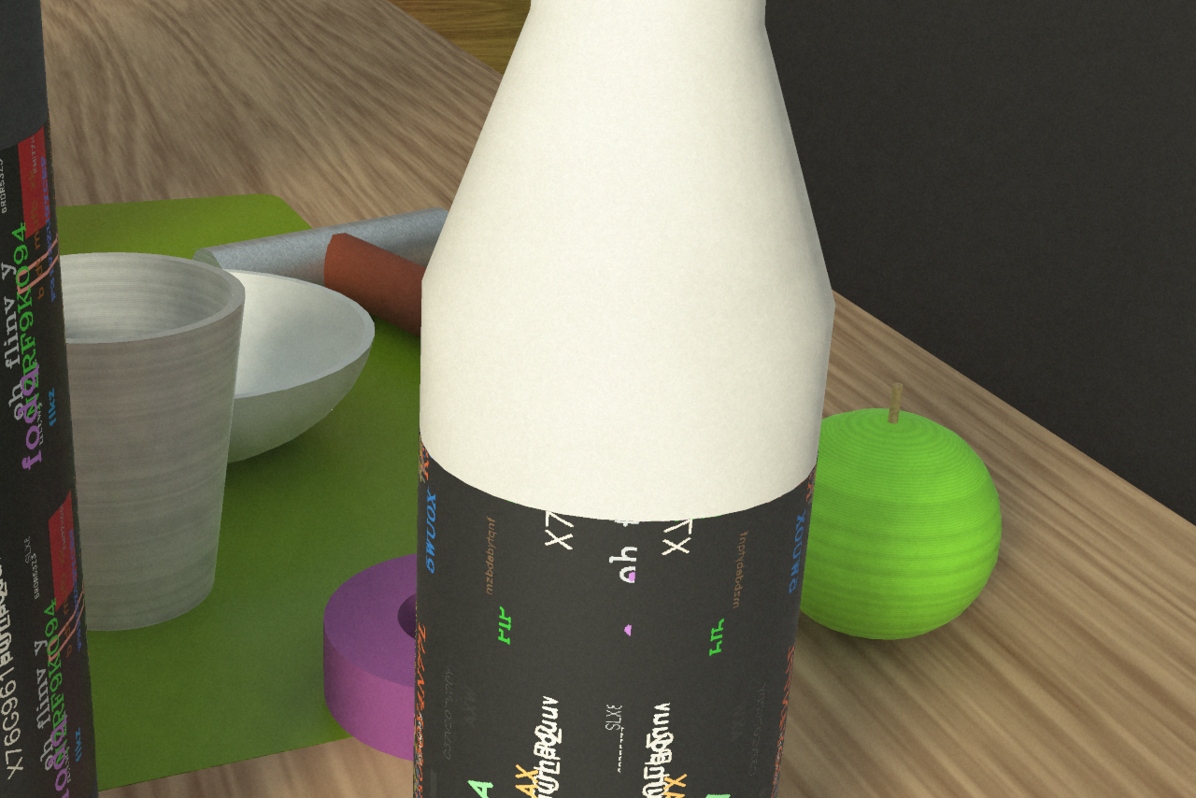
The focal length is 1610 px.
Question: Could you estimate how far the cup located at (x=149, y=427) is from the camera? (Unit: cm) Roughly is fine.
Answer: roughly 38 cm

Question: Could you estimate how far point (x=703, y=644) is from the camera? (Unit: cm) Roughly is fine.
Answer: roughly 23 cm

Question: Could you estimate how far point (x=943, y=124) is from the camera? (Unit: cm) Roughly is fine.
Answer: roughly 91 cm

